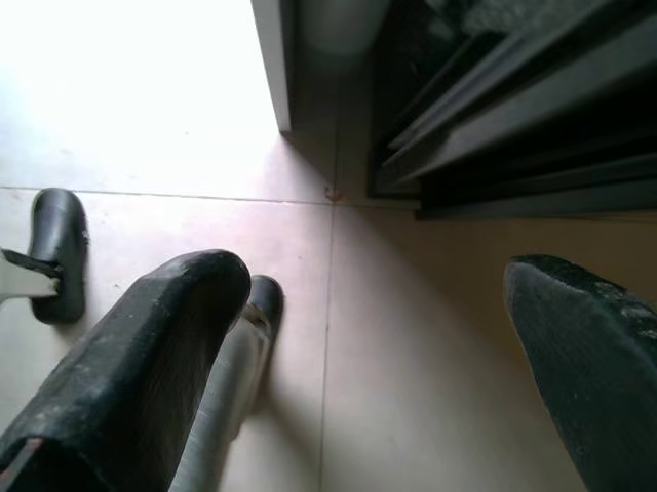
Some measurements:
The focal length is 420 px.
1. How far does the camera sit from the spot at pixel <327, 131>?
Roughly 0.641 m from the viewpoint.
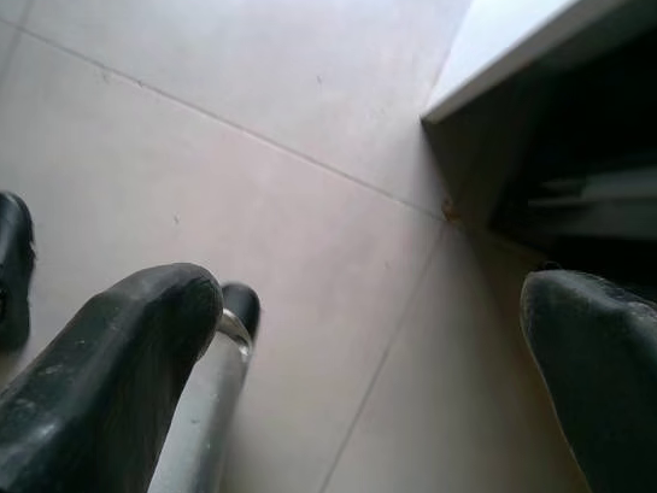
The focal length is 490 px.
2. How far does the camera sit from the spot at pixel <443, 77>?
Roughly 0.638 m from the viewpoint.
